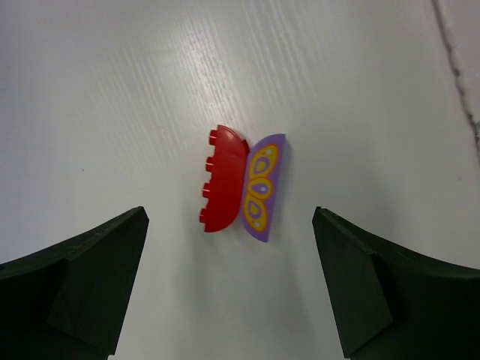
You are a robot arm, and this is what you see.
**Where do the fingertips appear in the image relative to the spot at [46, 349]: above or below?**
Above.

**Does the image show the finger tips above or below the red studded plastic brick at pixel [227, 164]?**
Below.

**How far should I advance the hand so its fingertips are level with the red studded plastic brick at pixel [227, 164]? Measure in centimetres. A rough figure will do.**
Around 3 cm.

